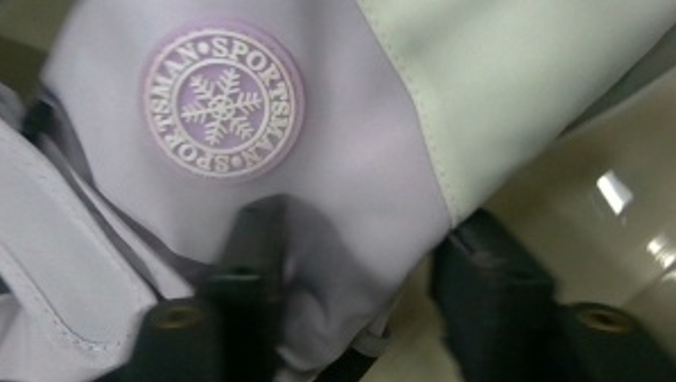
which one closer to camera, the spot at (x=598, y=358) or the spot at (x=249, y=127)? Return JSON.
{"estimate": "spot at (x=598, y=358)"}

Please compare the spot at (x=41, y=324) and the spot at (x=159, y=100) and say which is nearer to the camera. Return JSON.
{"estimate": "spot at (x=159, y=100)"}

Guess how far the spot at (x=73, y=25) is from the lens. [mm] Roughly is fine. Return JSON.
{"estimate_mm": 89}

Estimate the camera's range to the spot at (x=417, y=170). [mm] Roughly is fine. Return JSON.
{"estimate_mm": 85}

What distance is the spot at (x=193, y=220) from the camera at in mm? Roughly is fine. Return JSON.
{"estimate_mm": 88}

